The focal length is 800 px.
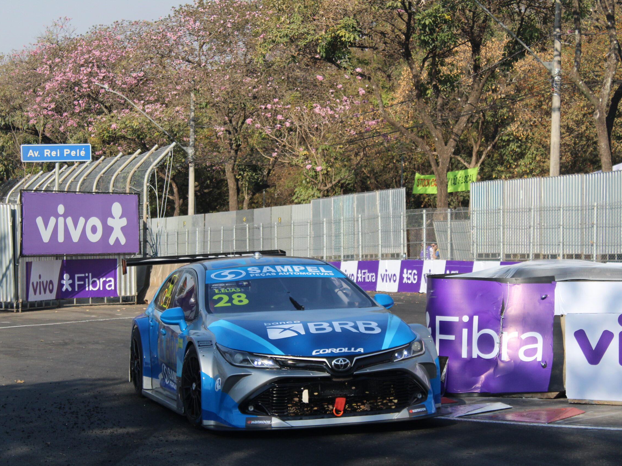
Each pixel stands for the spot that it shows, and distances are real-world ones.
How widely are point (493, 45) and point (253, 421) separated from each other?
38.7 m

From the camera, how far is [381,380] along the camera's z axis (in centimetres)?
599

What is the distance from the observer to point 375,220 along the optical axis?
86.5 feet

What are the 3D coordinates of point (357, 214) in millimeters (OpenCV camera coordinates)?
(1579, -638, 27353)

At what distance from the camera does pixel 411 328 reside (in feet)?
22.1

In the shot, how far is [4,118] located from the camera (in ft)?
165

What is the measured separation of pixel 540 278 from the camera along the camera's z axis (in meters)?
7.66

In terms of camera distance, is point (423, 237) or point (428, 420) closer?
point (428, 420)

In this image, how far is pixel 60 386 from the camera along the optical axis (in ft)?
29.2

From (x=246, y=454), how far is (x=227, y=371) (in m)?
0.65

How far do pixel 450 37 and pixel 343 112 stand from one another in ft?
27.3

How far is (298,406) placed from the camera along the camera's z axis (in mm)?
5866

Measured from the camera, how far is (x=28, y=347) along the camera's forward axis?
13006 millimetres

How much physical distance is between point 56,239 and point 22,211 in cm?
117

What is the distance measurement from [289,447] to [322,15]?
24.3m

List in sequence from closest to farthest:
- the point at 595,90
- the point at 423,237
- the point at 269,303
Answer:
1. the point at 269,303
2. the point at 423,237
3. the point at 595,90

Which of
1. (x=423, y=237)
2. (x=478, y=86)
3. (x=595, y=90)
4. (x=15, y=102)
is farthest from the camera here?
(x=15, y=102)

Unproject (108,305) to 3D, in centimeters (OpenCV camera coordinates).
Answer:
(-594, 211, 2323)

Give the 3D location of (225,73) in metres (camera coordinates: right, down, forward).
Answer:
(-4.19, -7.85, 38.98)

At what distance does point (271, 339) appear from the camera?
6.00m

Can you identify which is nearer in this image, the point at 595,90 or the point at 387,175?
the point at 595,90

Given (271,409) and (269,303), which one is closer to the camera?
(271,409)

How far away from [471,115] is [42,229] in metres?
16.8
